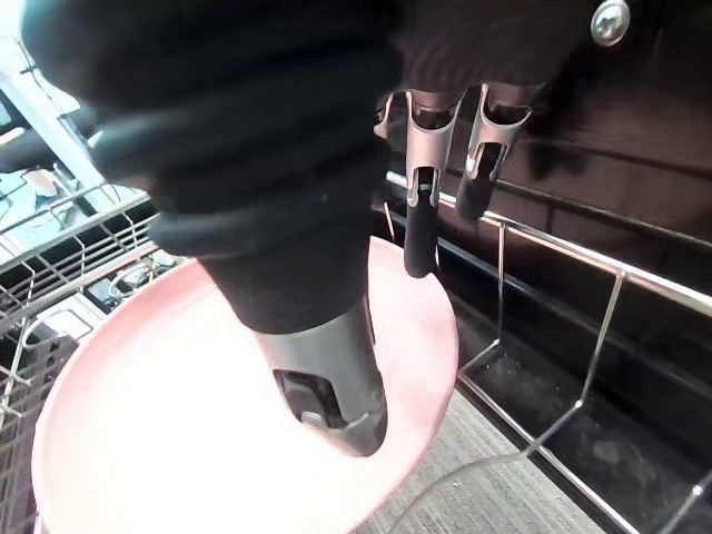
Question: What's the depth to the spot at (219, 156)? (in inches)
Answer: The spot at (219, 156) has a depth from the camera of 2.0in.

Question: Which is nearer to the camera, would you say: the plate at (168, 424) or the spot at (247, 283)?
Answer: Checking the plate at (168, 424) against the spot at (247, 283), the one with less depth is the spot at (247, 283).

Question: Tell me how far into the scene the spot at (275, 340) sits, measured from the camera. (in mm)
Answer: The distance from the camera to the spot at (275, 340) is 72mm.

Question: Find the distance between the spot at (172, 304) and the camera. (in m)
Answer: The estimated depth of the spot at (172, 304) from the camera is 0.232m.

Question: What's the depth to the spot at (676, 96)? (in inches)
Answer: The camera sees the spot at (676, 96) at a depth of 4.6in.

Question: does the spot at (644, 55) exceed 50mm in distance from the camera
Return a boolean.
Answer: true

